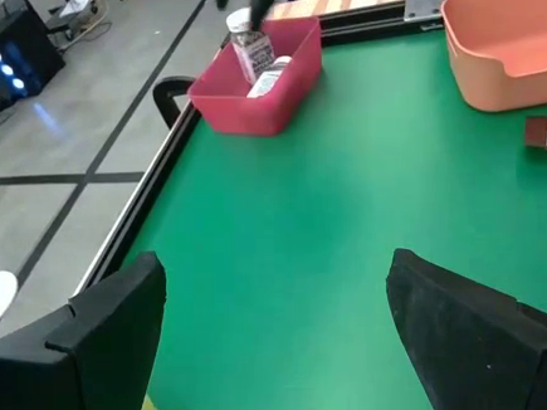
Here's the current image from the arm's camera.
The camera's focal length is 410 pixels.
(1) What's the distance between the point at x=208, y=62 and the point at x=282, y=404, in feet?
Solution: Roughly 8.7 ft in a straight line.
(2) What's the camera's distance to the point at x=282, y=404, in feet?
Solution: Looks like 1.0 ft.
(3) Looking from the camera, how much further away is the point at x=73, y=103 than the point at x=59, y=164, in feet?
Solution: Close to 1.7 ft.
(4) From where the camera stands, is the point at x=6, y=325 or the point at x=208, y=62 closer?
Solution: The nearer one is the point at x=6, y=325.
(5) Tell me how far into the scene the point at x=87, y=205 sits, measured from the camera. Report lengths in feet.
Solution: 6.6 ft, roughly.
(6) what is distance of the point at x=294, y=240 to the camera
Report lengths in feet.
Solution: 1.4 ft from the camera.
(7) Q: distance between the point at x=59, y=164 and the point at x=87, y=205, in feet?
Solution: They're about 1.9 ft apart.
